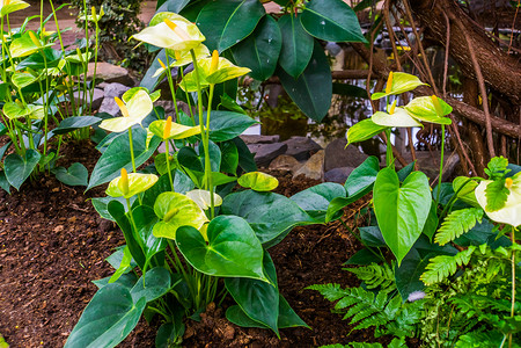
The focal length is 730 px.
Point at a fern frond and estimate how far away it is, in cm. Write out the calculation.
Pixel: (445, 266)
Edges: (422, 280), (475, 248)
Span in the image = sqrt((475 - 422)^2 + (280 - 248)^2) = 62 px
True span ≈ 11.5 cm
Distance = focal length * true span / span in the image = 730 * 11.5 / 62 = 135.4 cm
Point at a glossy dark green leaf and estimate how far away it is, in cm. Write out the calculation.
Pixel: (401, 209)
Edges: (391, 168), (398, 266)
Span in the image = sqrt((398 - 391)^2 + (266 - 168)^2) = 98 px
True span ≈ 18.7 cm
Distance = focal length * true span / span in the image = 730 * 18.7 / 98 = 139.3 cm
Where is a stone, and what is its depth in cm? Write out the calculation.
Pixel: (110, 73)
Edges: (88, 69), (133, 80)
Span in the image = sqrt((133 - 88)^2 + (80 - 69)^2) = 46 px
True span ≈ 22.3 cm
Distance = focal length * true span / span in the image = 730 * 22.3 / 46 = 353.9 cm
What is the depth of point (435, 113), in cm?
148.2
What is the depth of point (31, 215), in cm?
212.4
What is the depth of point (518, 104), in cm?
234.7
